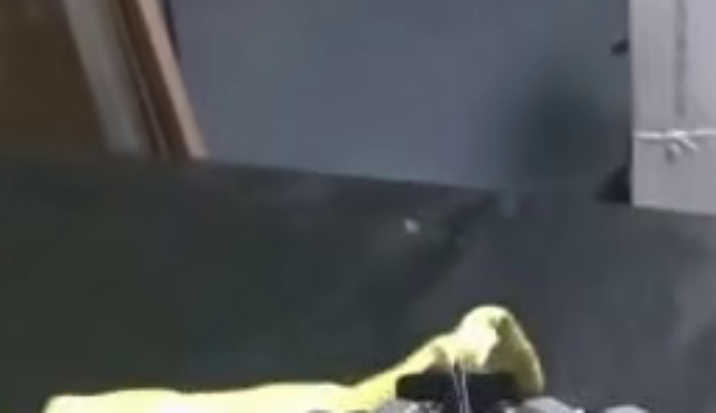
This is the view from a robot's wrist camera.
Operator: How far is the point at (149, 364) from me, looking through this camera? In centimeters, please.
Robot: Maybe 34.6 cm.
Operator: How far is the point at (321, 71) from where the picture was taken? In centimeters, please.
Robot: Close to 240.5 cm.
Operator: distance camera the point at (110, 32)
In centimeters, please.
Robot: That's 119.2 cm.
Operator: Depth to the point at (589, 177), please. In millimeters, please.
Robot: 1806 mm from the camera.
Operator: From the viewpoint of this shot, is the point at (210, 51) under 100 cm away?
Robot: no
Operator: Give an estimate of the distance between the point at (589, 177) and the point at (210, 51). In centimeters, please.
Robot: It's about 126.1 cm.
